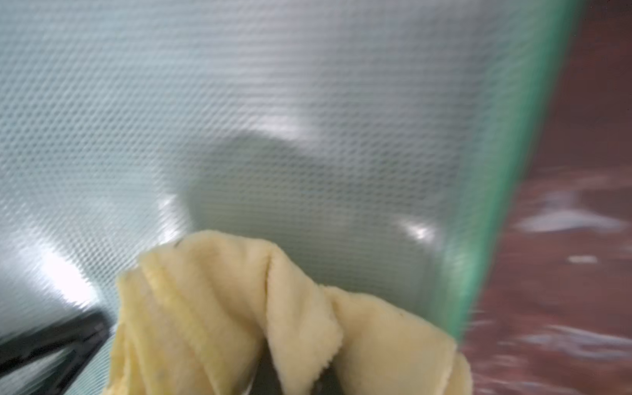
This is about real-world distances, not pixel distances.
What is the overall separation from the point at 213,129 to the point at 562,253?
0.415 feet

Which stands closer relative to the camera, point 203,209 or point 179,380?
point 179,380

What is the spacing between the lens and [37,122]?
0.090m

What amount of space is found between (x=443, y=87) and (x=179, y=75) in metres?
0.081

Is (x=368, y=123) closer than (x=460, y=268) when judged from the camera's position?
Yes

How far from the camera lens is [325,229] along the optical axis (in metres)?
0.100

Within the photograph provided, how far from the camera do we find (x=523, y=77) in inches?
2.99

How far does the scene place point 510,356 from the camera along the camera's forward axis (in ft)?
0.391

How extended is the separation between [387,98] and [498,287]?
0.265 feet

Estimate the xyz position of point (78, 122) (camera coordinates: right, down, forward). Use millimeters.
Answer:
(-89, -26, 89)

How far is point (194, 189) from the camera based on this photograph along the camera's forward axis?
9.6cm

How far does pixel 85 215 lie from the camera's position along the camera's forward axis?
102mm

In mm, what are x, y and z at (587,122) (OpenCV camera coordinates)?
(75, -20, 80)

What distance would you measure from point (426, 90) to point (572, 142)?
0.148 ft

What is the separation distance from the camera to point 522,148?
0.275 ft

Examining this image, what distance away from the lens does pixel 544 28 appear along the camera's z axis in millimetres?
71

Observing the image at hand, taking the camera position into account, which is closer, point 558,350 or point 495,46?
point 495,46

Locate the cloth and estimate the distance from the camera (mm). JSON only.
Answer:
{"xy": [209, 309], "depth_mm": 75}

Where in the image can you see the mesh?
(209, 88)
